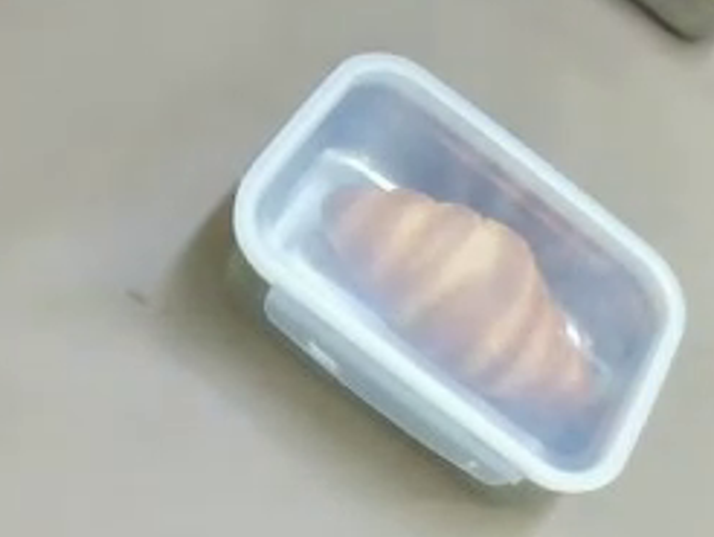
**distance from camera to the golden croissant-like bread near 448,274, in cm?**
about 43.8 centimetres

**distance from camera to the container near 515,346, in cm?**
about 44.2 centimetres

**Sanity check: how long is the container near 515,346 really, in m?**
about 0.192 metres

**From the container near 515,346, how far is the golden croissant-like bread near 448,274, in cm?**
about 4.3 centimetres

